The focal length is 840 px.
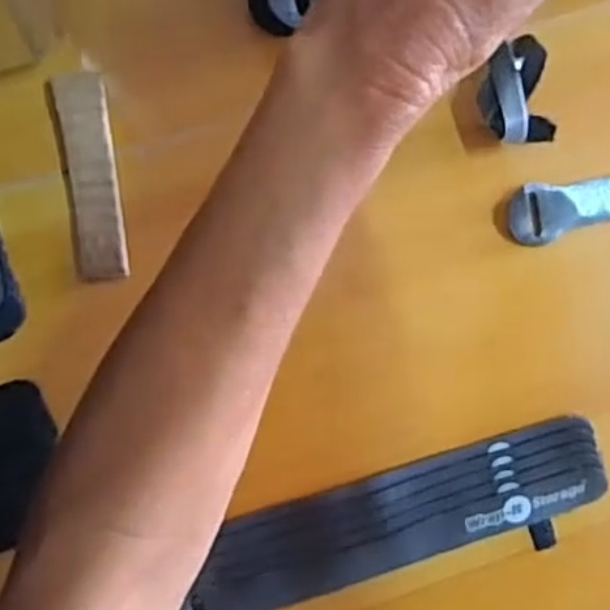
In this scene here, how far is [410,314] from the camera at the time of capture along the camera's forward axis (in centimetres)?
38.3

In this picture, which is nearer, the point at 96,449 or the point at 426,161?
the point at 96,449

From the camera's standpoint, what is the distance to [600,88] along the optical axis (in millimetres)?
380

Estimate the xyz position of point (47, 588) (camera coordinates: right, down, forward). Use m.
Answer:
(-0.082, 0.091, 0.267)

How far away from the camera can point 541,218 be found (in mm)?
376

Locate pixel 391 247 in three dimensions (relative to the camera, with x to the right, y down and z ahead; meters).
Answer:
(0.039, -0.025, 0.378)

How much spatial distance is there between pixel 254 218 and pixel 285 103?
0.037 metres

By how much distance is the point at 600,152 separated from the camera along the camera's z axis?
0.382m

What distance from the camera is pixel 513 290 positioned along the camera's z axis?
38.2cm

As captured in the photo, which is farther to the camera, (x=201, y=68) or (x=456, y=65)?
(x=201, y=68)

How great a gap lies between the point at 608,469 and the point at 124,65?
0.953ft

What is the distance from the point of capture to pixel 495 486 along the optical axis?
370 millimetres

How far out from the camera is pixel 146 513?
27.1 cm

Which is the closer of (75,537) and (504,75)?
(75,537)

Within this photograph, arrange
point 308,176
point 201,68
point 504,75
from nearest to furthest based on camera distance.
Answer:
point 308,176, point 504,75, point 201,68

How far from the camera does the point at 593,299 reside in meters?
0.380

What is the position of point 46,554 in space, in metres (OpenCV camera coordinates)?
(-0.084, 0.081, 0.272)

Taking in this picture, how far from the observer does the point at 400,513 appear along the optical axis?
364 millimetres

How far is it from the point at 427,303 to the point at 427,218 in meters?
0.038

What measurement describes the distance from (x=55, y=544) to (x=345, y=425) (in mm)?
153

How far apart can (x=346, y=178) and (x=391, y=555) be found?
0.605 feet

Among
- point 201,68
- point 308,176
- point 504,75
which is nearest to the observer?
point 308,176

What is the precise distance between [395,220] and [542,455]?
0.124 m
